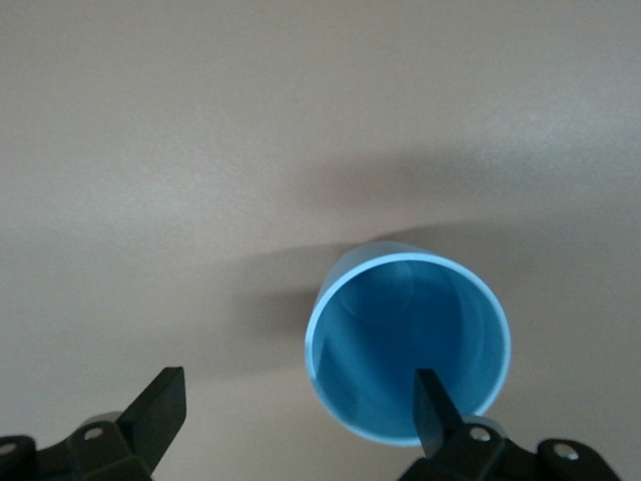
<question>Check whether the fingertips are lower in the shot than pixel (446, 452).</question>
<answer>No.</answer>
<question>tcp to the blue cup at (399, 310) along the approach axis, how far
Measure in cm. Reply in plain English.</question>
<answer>Looks like 7.8 centimetres.</answer>
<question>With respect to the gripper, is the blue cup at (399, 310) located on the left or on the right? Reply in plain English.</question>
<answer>The blue cup at (399, 310)? right.</answer>
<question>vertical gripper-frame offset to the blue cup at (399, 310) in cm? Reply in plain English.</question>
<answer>You need 1.5 centimetres up.</answer>
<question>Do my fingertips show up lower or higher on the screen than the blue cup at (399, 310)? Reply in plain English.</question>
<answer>The fingertips are lower in the photo.</answer>
